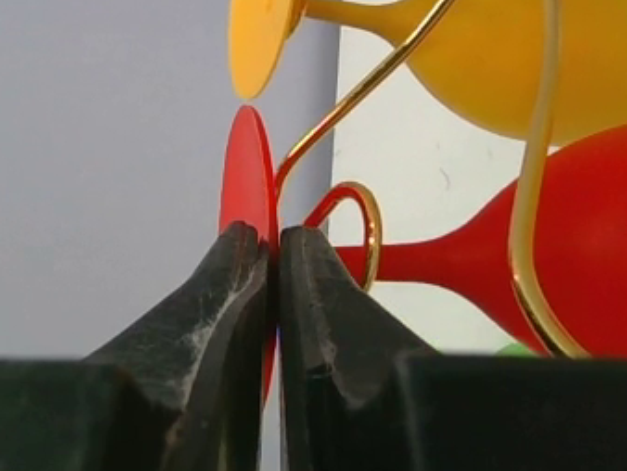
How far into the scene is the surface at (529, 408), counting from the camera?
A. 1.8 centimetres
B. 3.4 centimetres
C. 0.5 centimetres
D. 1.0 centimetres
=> B
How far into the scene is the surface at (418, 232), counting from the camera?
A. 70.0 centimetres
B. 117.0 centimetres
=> A
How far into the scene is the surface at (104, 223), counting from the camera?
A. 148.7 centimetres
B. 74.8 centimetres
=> B
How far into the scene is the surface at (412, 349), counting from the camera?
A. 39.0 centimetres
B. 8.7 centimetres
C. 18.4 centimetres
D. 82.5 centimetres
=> B
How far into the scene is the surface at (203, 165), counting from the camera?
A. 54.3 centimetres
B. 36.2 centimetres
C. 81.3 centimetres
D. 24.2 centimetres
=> C
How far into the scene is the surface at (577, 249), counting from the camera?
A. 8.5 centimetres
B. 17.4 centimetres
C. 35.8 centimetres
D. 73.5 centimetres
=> B
